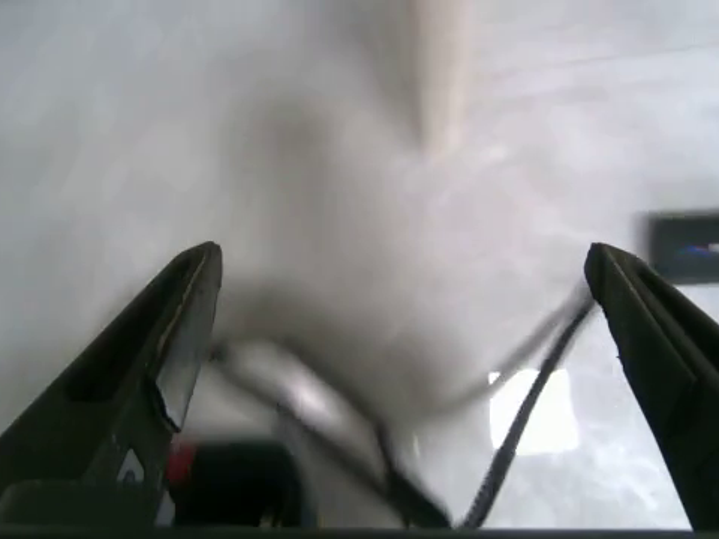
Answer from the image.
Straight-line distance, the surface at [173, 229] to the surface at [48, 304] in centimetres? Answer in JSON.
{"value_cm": 26}
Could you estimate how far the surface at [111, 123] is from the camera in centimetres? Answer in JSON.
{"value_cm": 84}
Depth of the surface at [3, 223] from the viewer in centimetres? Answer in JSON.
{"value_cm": 87}
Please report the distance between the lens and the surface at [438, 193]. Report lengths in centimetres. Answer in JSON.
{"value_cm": 76}
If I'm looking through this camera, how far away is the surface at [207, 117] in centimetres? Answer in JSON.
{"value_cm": 82}
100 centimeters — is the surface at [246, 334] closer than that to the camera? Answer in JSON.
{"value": true}
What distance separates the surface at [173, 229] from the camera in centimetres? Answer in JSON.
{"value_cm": 82}
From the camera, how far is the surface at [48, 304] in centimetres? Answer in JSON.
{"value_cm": 86}
